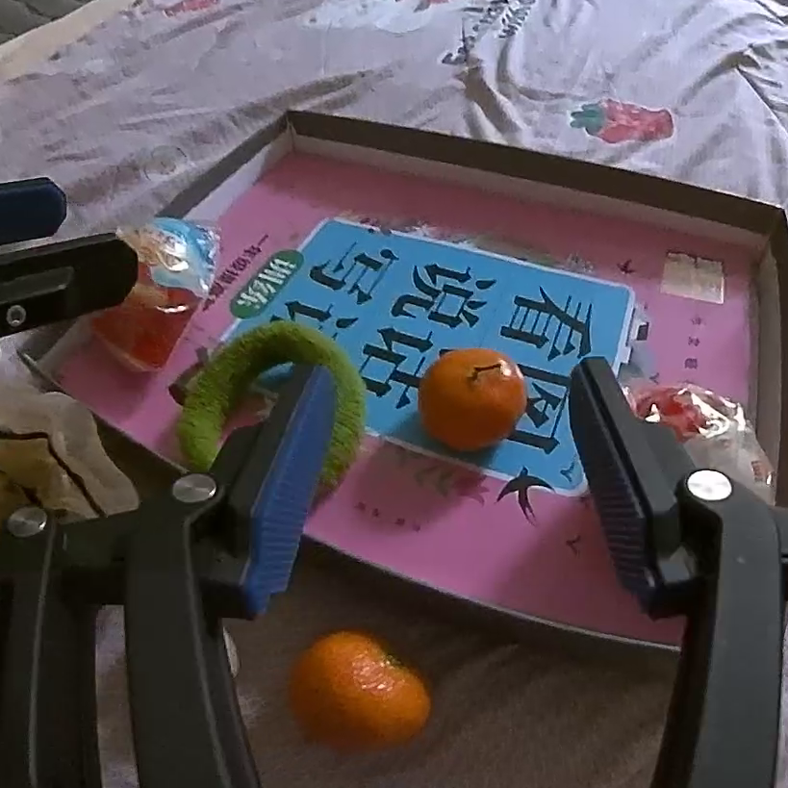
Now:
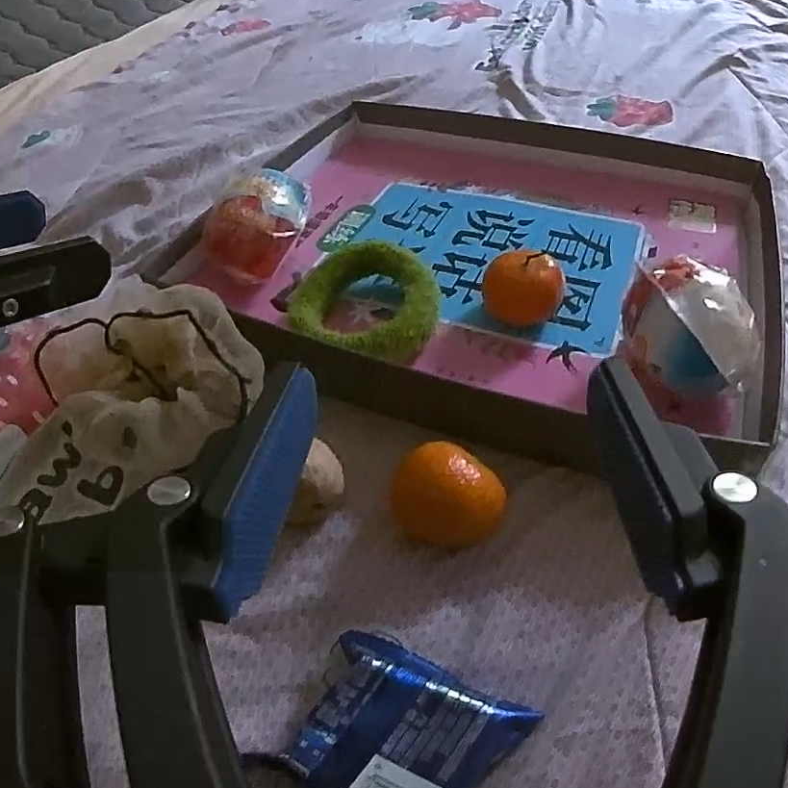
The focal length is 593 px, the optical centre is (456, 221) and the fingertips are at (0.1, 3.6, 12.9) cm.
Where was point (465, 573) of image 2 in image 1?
[381, 770]
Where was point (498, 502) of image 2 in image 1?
[418, 719]
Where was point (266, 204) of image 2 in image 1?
[155, 272]
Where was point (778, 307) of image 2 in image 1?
out of view
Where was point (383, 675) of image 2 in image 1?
out of view
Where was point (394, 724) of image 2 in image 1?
out of view
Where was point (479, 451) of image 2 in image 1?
[401, 634]
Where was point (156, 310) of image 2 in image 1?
[17, 428]
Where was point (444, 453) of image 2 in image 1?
[350, 653]
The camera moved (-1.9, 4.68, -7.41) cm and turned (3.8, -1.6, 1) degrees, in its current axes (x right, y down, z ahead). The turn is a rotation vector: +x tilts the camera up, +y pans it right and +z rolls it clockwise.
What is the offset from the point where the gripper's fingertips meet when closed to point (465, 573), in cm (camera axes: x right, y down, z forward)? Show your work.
Same point in image 1: (381, 770)
Lens distortion: too large to triangulate
Estimated depth ≈ 18.0 cm
Right of the camera ≈ 0.3 cm
Down from the camera ≈ 12.3 cm
Offset = (right, down, depth) - fingertips = (0.3, 12.3, 18.0) - (0.1, 3.6, 12.9) = (0.2, 8.7, 5.1) cm
If I closed now, would that point be between the fingertips? no
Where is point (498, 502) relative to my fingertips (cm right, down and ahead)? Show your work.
Same point in image 1: (418, 719)
Lens distortion: too large to triangulate
Estimated depth ≈ 18.3 cm
Right of the camera ≈ 1.4 cm
Down from the camera ≈ 9.5 cm
Offset = (right, down, depth) - fingertips = (1.4, 9.5, 18.3) - (0.1, 3.6, 12.9) = (1.3, 5.9, 5.4) cm
If I closed now, would that point be between the fingertips? no
